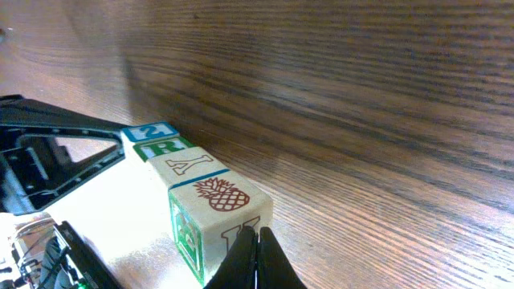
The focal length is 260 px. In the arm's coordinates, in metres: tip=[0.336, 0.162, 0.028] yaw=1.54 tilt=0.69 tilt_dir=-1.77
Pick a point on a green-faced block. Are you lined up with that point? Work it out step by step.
Green-faced block: at (148, 149)
Where the gripper would land, going straight down: (307, 196)
Error right in the picture ≈ -0.078 m
Error up in the picture ≈ 0.015 m
Picture right, in the arm's axes = (cos(yaw), sin(yaw)) = (cos(1.54), sin(1.54)) = (0.031, 1.000)
Picture up, in the arm's axes = (-sin(yaw), cos(yaw)) = (-1.000, 0.031)
Move = error right * picture right + error up * picture up = -0.078 * (0.031, 1.000) + 0.015 * (-1.000, 0.031) = (-0.017, -0.078) m
New position = tip + move = (0.336, 0.162) + (-0.017, -0.078) = (0.319, 0.084) m
Length of the move = sqrt((-0.017)^2 + (-0.078)^2) = 0.080 m
Lined up (within 0.02 m)? 0.080 >= 0.02, so no
